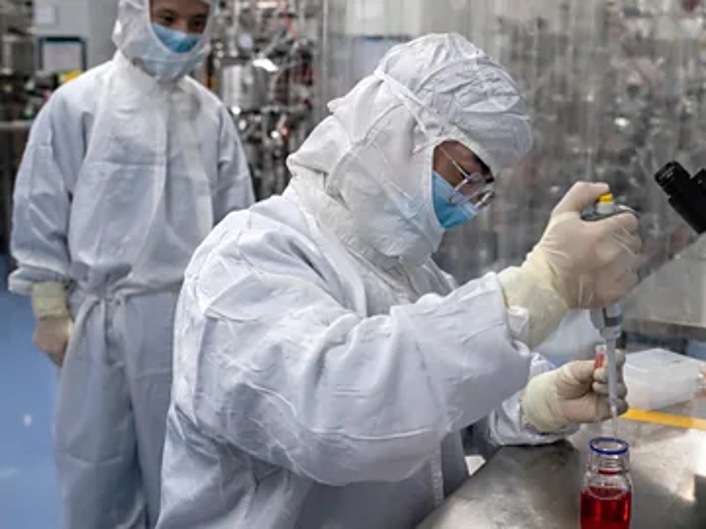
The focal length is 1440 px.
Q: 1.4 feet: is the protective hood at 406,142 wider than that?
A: Nope.
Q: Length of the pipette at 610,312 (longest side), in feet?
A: About 1.0 feet.
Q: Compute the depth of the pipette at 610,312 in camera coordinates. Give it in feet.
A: About 6.0 feet.
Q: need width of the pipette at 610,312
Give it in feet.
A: About 0.1 feet.
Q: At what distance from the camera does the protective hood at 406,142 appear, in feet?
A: About 6.0 feet.
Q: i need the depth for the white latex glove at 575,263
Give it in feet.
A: About 5.7 feet.
